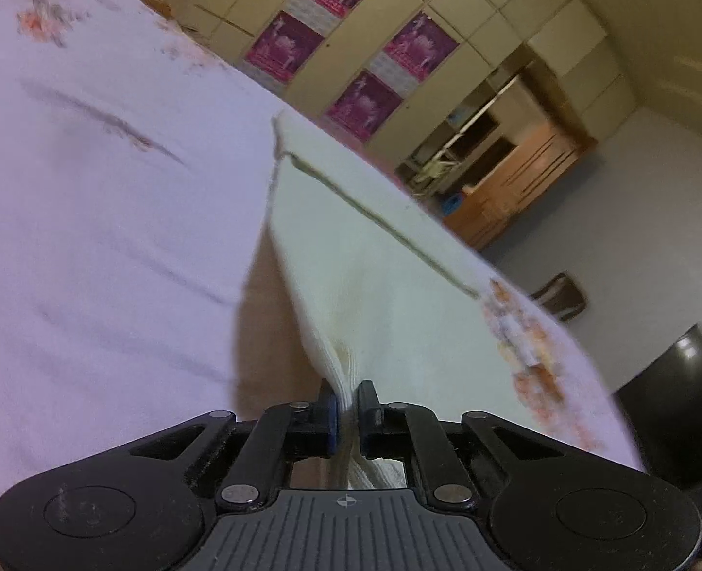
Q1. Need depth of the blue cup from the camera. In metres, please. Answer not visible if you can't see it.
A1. not visible

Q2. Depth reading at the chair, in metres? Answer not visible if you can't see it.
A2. 2.56 m

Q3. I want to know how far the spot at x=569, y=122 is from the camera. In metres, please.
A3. 2.92 m

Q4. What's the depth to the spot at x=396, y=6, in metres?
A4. 2.03 m

